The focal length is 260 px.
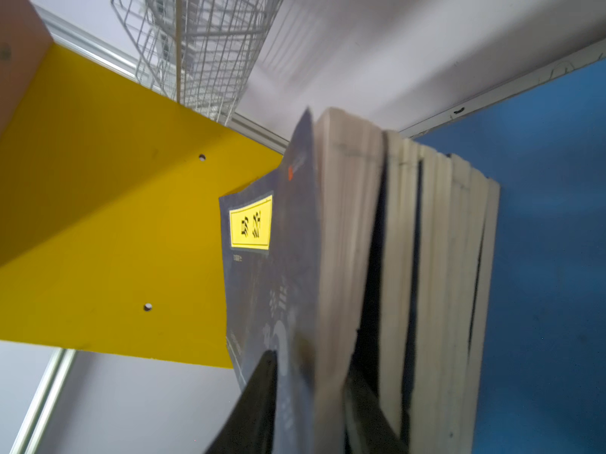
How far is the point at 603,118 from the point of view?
0.303 ft

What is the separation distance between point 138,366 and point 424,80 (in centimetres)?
68.6

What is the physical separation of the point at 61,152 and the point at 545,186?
0.297 m

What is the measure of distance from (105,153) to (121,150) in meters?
0.011

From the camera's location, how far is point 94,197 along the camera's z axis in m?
0.199

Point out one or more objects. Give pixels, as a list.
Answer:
- top navy book [273,275]

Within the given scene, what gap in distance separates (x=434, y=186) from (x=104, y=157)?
23.7 cm

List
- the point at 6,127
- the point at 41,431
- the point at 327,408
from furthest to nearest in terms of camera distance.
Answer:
1. the point at 41,431
2. the point at 6,127
3. the point at 327,408

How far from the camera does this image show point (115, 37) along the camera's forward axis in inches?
16.98

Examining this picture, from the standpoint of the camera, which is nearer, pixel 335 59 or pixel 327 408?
pixel 327 408

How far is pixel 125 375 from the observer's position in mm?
507

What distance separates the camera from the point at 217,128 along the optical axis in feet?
0.801

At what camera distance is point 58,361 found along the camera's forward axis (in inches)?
18.01

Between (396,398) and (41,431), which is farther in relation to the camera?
(41,431)

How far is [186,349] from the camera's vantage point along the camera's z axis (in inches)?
8.63

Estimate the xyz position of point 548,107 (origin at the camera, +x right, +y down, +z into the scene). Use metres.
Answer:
(0.108, -0.049, 0.110)

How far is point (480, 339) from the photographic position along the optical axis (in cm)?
10.6

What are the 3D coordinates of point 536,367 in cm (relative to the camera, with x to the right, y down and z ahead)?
(8.3, 4.7, 9.1)
